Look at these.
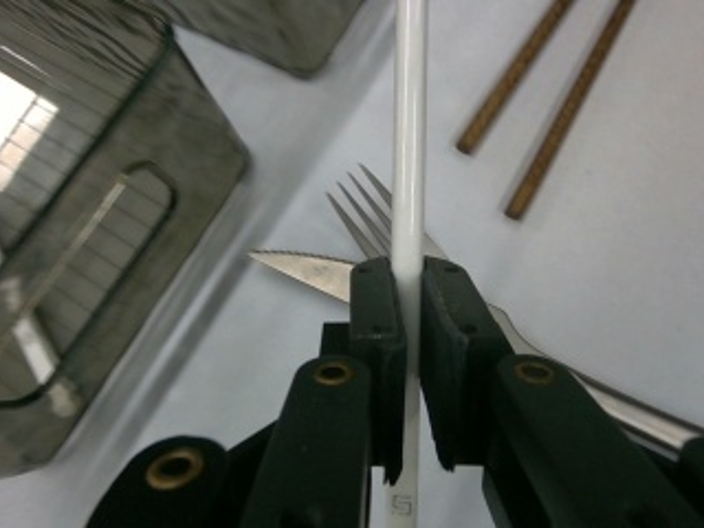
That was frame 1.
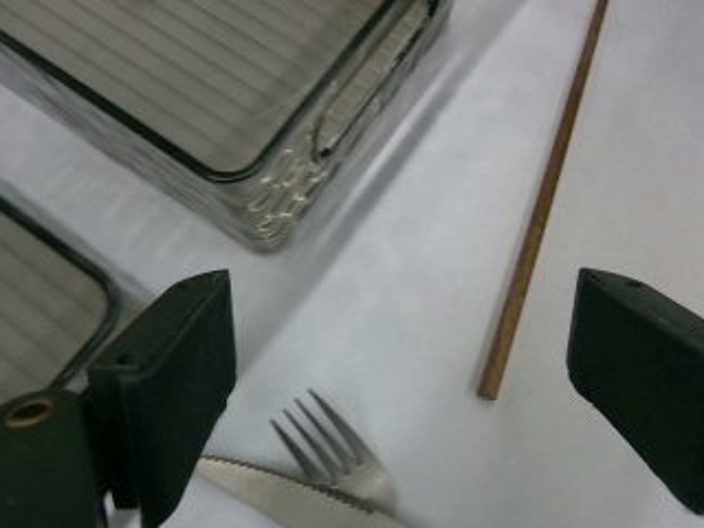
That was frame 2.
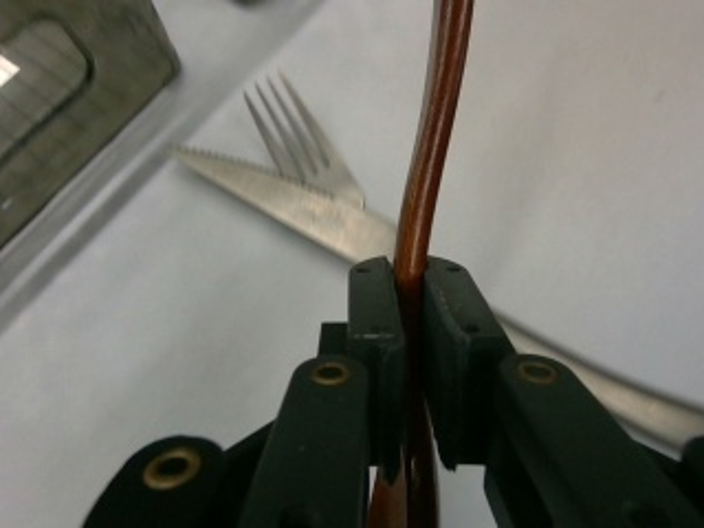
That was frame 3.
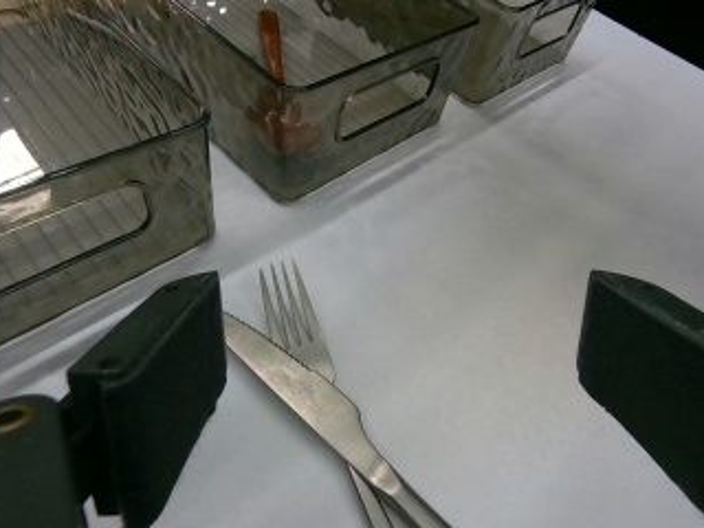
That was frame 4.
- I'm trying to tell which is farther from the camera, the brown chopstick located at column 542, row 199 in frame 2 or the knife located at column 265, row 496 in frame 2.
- The brown chopstick.
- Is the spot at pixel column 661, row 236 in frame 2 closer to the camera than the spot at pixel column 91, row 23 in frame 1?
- No.
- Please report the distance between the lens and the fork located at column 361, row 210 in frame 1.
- 192 mm.
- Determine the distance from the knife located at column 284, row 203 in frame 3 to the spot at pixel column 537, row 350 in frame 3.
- 111 mm.
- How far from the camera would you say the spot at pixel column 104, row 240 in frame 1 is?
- 200 mm.
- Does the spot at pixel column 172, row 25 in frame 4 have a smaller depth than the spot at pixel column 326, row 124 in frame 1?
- No.
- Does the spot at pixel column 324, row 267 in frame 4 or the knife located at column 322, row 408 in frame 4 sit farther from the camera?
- The spot at pixel column 324, row 267 in frame 4.
